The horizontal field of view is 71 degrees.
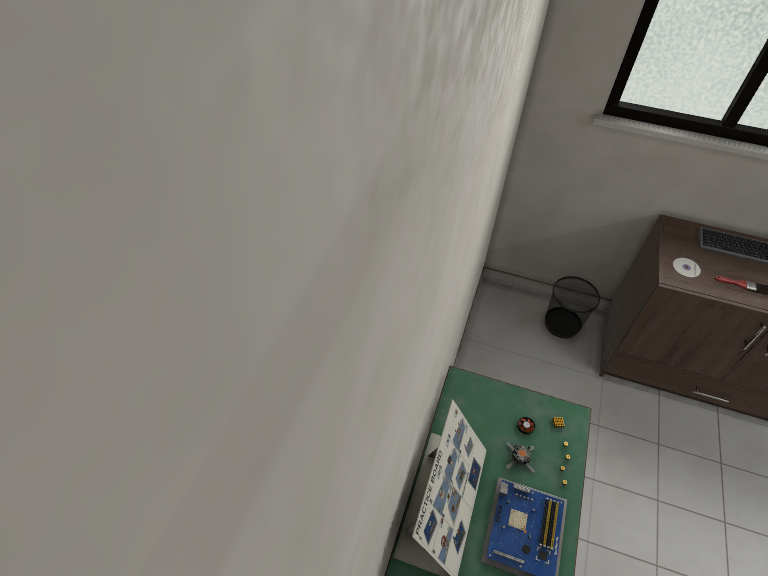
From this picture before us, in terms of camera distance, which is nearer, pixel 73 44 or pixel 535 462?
pixel 73 44

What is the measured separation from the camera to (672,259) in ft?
8.16

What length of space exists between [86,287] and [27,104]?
1.70 inches

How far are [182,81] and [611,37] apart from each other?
8.104 feet

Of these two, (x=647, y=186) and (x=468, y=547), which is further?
(x=647, y=186)

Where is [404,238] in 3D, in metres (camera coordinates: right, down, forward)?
(0.019, -0.046, 0.503)

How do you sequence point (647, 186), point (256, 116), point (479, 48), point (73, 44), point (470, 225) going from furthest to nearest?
point (647, 186), point (470, 225), point (479, 48), point (256, 116), point (73, 44)

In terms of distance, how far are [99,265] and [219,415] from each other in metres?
0.10

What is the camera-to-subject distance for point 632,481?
2.62 metres

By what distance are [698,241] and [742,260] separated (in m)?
0.20

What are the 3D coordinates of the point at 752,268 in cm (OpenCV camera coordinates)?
(168.2, -8.9, 246.3)

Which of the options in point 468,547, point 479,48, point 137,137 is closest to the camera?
point 137,137

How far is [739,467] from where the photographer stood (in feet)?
8.81

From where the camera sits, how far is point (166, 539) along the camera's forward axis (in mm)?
201

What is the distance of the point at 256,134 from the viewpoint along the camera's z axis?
7.23 inches

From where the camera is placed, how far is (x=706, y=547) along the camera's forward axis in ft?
8.00

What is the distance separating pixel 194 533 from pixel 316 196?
0.509 feet

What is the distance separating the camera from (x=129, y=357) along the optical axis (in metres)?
0.15

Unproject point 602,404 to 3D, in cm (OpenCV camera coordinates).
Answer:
(117.0, 62.4, 289.0)

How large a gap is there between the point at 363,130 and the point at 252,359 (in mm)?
141

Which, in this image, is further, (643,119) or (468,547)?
(643,119)

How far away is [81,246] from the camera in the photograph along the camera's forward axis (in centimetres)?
12.1

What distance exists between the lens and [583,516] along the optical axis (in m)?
2.51
